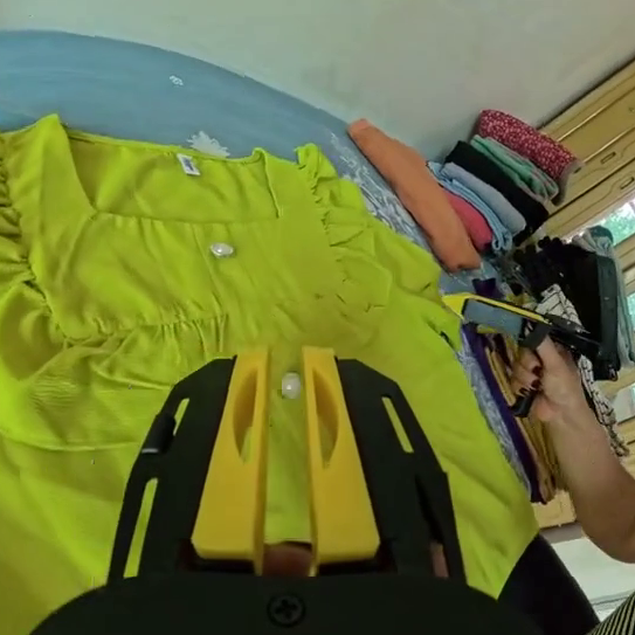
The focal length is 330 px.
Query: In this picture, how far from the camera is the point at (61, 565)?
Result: 11.6 centimetres
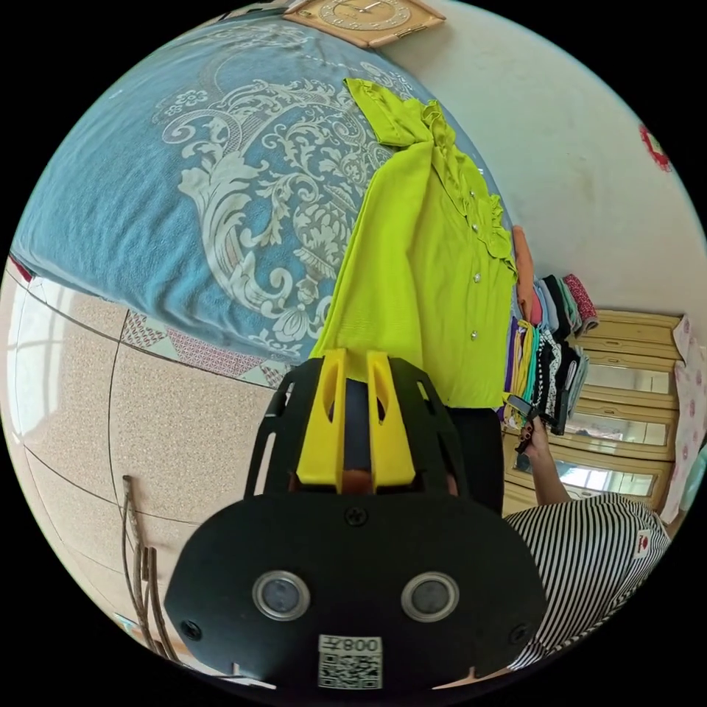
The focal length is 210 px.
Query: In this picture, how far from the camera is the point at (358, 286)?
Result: 20.7 centimetres
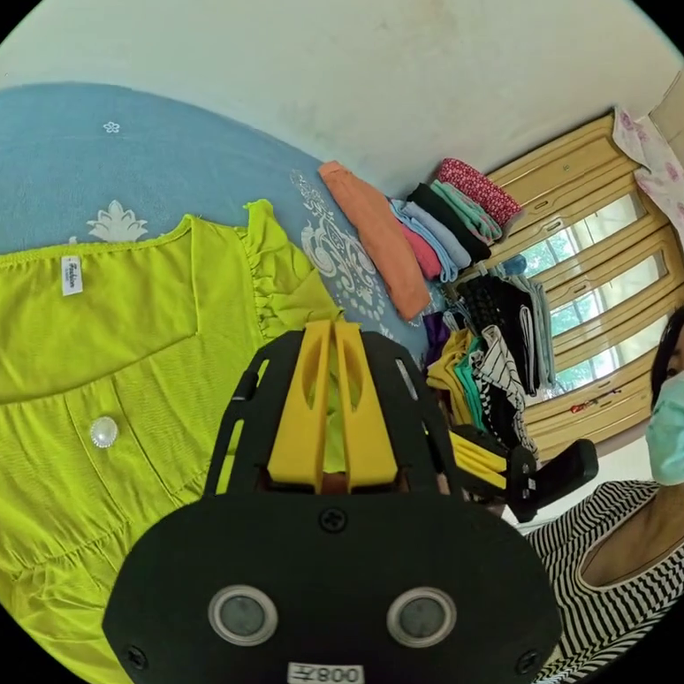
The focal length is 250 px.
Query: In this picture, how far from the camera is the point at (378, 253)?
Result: 59.3 centimetres
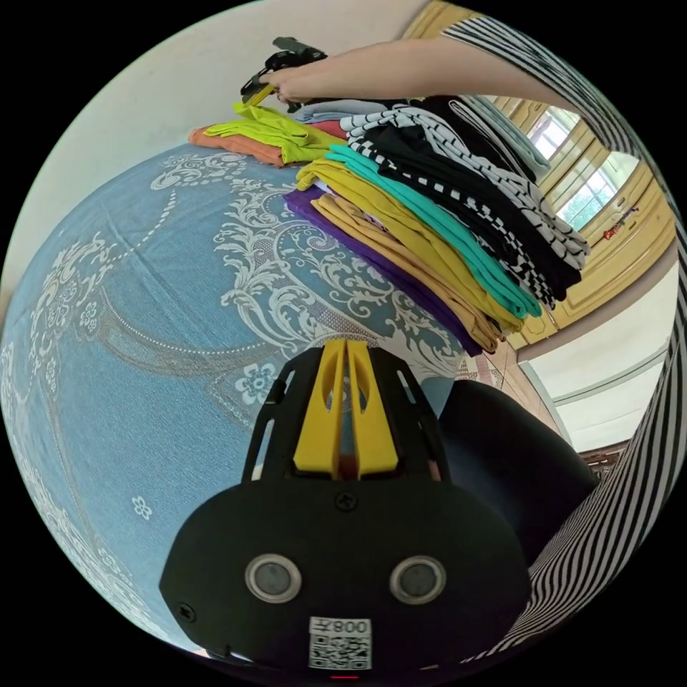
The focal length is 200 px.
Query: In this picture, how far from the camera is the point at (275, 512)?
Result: 4.3 centimetres
